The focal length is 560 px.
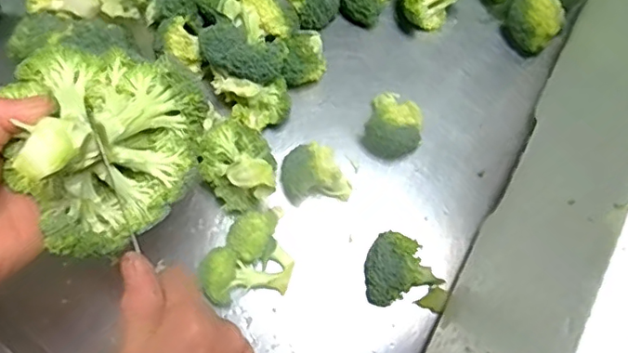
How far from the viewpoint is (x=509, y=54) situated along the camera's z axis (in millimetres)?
518

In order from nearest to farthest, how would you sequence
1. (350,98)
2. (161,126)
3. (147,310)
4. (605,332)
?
(605,332) < (147,310) < (161,126) < (350,98)

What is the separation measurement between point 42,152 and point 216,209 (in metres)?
0.21

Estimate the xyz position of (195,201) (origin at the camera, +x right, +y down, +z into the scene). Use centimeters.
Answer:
(-9.8, 2.0, 46.4)

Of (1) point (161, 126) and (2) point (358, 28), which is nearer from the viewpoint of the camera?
(1) point (161, 126)

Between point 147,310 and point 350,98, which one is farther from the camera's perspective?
point 350,98

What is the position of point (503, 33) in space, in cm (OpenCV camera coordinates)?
(17.8, -13.4, 52.4)

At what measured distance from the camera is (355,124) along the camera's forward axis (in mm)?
492

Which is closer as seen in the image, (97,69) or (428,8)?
(97,69)

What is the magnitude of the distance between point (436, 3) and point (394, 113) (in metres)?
0.12

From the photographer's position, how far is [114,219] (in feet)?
1.07

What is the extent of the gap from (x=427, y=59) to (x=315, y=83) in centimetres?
11.0

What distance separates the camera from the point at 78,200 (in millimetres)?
302

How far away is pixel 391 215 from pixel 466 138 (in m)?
0.10

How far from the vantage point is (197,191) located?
465mm

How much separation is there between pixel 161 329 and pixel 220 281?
0.13m

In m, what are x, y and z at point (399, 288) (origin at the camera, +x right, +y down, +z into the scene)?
(0.063, 0.082, 0.410)

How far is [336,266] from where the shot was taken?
0.46m

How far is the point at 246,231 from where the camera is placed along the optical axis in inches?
16.60

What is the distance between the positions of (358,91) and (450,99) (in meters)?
0.08

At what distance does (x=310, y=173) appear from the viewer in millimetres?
430

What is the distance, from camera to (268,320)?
44.3cm

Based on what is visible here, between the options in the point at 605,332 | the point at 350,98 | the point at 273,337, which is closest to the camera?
the point at 605,332
